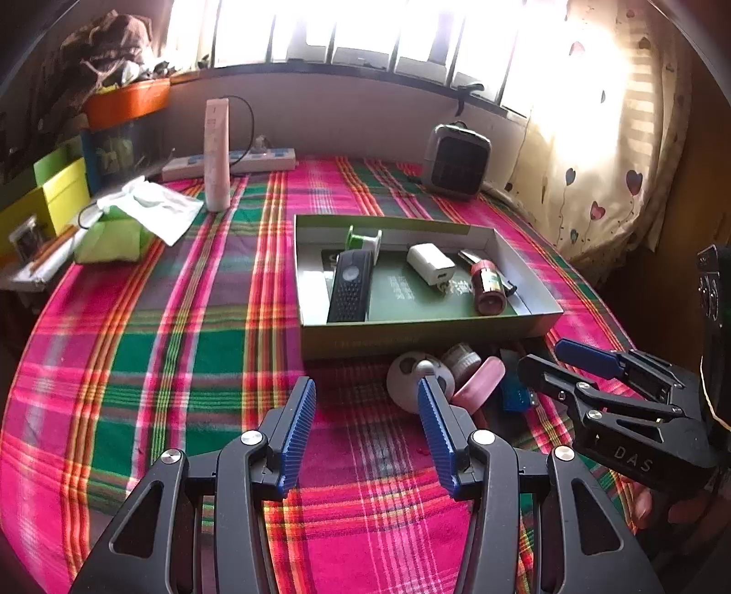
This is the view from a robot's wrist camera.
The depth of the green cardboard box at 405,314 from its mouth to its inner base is 34 mm.
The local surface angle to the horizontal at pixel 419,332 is 89 degrees.
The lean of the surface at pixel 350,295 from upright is 75 degrees.
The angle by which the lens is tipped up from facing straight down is 48 degrees.
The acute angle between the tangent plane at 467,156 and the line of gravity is 7 degrees.
